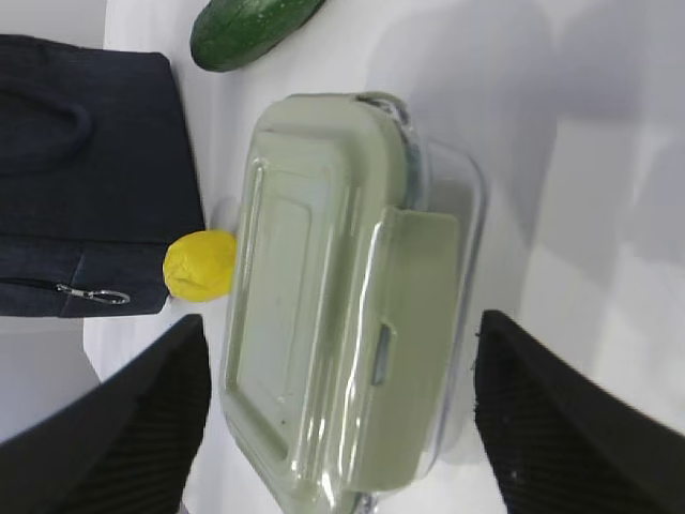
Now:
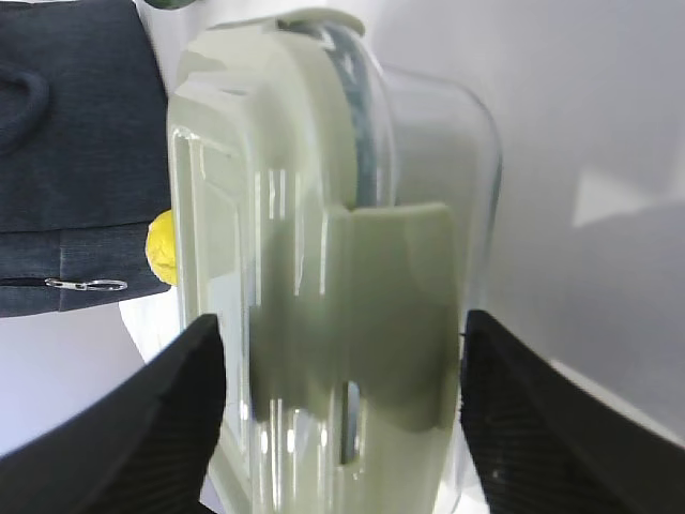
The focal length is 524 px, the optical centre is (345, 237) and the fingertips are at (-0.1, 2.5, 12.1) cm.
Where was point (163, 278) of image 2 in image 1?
[175, 293]
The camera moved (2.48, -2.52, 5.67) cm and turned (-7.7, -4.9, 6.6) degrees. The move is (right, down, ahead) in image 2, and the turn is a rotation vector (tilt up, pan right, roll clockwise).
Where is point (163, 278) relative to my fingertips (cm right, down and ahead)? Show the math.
Match in image 1: (175, 293)
Lens distortion: small
Corrected for the turn = (175, 293) rotated by (7.7, 4.9, -6.6) degrees = (228, 238)
Parallax in x = 228 − 163 = 65 px
Pixels from centre = 228 − 345 = -117 px
Depth = (focal length × move right − pixels from centre × move ahead) / parallax = (524 × 2.48 − (-117) × 5.67) / 65 = (1299.52 − (-663.39)) / 65 = 1962.91 / 65 = 30.2 cm
Right of the camera = (x − centre x) × depth / focal length = (163 − 345) × 30.2 / 524 = -10.5 cm
Down from the camera = (y − centre y) × depth / focal length = (278 − 237) × 30.2 / 524 = 2.4 cm
Offset = (right, down, depth) − fingertips = (-10.5, 2.4, 30.2) − (-0.1, 2.5, 12.1) = (-10.4, -0.1, 18.1) cm
Between the fingers? no
